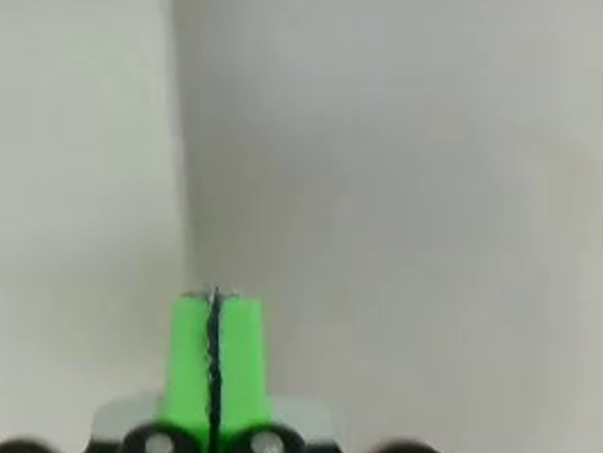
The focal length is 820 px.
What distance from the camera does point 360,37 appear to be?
1.186 feet

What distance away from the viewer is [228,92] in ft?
1.170

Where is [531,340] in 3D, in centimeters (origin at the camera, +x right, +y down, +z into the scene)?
(11.8, 6.0, 41.2)

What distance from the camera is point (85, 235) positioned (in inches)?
9.17

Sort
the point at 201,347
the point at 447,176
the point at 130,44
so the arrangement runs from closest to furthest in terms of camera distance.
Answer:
the point at 201,347 → the point at 130,44 → the point at 447,176

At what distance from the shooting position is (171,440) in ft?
0.356

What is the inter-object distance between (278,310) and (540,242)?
133 mm

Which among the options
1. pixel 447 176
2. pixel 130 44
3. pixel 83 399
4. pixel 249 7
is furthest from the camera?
pixel 447 176

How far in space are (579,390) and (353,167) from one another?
0.587 ft

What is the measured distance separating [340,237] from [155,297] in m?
0.156

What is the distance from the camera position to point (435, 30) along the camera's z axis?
0.367 meters

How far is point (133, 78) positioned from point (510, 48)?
0.218 metres

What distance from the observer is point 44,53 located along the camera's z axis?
0.718ft

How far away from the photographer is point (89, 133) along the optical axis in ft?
0.735

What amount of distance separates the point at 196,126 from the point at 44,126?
0.447 feet

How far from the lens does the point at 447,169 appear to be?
0.383 m

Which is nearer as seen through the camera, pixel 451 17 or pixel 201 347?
pixel 201 347

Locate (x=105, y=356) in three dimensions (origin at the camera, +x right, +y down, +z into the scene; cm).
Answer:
(-5.8, 4.0, 24.4)

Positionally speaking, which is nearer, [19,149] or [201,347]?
[201,347]

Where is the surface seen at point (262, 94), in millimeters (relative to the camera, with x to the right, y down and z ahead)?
(-17, -58, 360)

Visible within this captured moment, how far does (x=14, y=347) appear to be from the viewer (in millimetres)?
245

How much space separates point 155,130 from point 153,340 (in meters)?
0.064
